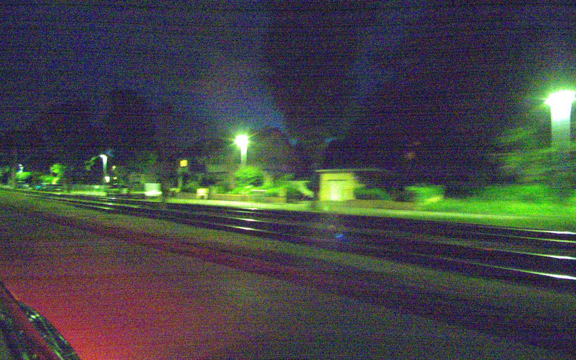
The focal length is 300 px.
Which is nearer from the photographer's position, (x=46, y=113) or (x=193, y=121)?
(x=193, y=121)

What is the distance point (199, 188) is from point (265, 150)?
36.0ft

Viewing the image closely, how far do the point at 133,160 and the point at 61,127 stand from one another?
738 inches

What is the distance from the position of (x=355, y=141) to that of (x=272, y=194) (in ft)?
85.8

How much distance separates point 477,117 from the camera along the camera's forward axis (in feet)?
96.7

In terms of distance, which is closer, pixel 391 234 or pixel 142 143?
pixel 391 234

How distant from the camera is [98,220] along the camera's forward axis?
1221cm

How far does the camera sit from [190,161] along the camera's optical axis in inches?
2009

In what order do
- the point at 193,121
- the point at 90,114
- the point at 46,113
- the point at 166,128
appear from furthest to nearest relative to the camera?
the point at 90,114
the point at 46,113
the point at 193,121
the point at 166,128

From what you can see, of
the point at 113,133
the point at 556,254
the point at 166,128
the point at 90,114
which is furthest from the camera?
the point at 90,114

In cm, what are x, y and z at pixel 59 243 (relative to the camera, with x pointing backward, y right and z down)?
(-822, -614, 172)

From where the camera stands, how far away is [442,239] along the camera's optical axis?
8.57 m

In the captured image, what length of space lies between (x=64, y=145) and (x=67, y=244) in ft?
139

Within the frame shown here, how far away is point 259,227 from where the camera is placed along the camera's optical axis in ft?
36.1

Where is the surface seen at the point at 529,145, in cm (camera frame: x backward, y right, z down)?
(-1960, 1609, -212)

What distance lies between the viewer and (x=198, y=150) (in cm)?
5289

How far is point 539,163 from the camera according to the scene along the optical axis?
19.5 m

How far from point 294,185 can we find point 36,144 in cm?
5030

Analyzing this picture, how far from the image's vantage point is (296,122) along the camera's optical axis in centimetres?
1557

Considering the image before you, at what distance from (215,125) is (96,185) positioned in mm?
58977

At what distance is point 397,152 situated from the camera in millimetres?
39972

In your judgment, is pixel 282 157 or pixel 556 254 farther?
pixel 282 157

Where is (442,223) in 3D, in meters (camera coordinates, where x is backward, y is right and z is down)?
(-11.91, 6.35, 1.70)
